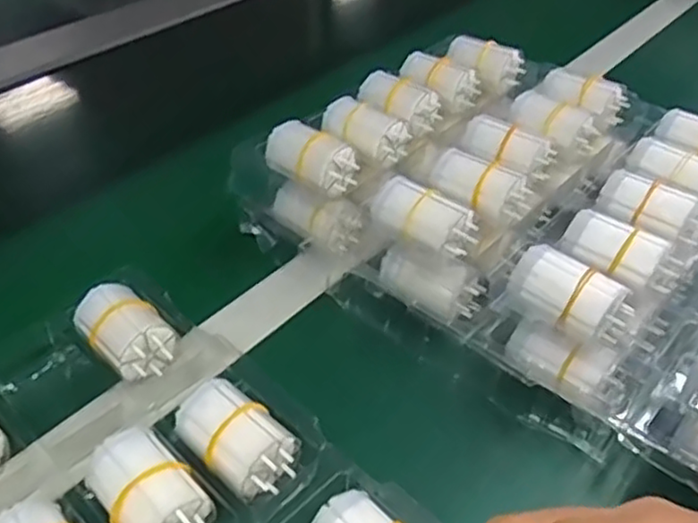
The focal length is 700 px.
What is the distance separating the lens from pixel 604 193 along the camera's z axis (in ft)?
1.471

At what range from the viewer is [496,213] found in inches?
17.37

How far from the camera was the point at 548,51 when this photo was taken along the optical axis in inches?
46.97

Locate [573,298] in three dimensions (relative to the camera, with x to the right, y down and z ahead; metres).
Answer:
(0.119, 0.020, 0.370)

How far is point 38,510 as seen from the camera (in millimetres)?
317

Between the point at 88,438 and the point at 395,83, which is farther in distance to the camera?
the point at 395,83

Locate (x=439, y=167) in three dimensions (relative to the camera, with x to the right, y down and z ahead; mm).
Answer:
(60, -62, 461)

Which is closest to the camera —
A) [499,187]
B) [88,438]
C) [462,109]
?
[88,438]

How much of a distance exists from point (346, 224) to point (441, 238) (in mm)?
84

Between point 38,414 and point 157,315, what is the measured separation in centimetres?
8.4

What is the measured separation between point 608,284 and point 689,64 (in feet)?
2.185

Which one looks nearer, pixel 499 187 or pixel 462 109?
pixel 499 187

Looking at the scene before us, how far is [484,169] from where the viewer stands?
0.444 meters

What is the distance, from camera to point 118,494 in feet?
1.065

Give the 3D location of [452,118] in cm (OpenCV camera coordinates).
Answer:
(8.2, -11.4, 55.5)

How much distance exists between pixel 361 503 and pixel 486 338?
13.1cm

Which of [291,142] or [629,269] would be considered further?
[291,142]

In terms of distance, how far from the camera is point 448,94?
1.794 feet

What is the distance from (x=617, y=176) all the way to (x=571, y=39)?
2.556 ft

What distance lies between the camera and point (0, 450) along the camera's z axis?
35.7 centimetres

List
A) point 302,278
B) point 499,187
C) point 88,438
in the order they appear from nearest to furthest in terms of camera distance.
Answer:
point 88,438 → point 499,187 → point 302,278

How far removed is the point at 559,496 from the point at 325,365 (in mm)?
165

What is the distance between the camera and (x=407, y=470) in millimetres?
446
